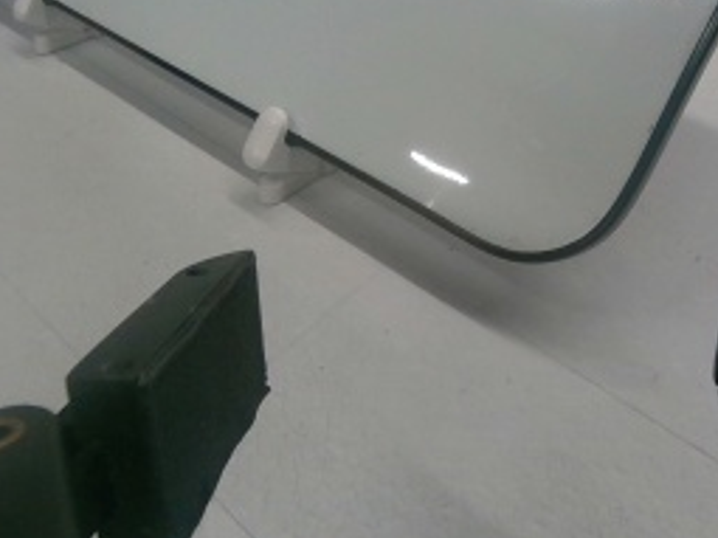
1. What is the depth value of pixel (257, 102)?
From where the picture was taken, pixel (257, 102) is about 0.226 meters away.
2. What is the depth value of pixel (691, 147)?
From where the picture was taken, pixel (691, 147) is about 0.248 meters away.
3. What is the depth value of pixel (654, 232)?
From where the picture was taken, pixel (654, 232) is about 0.216 meters away.
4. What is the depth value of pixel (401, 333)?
From where the picture was taken, pixel (401, 333) is about 0.193 meters away.
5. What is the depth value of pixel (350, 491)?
From where the picture was taken, pixel (350, 491) is about 0.160 meters away.
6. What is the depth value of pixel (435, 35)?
From where the picture was taken, pixel (435, 35) is about 0.186 meters away.
